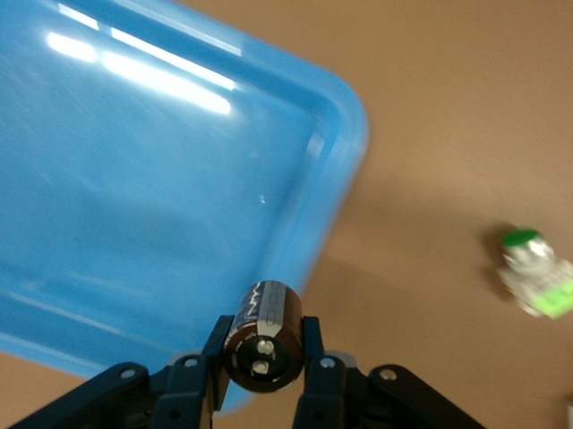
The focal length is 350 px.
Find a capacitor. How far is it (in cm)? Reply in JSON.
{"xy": [263, 357], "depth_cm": 13.1}
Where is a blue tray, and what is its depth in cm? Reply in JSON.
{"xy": [180, 156], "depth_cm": 24.9}
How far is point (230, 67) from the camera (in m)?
0.229
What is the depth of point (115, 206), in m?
0.256
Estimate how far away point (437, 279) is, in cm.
28.0
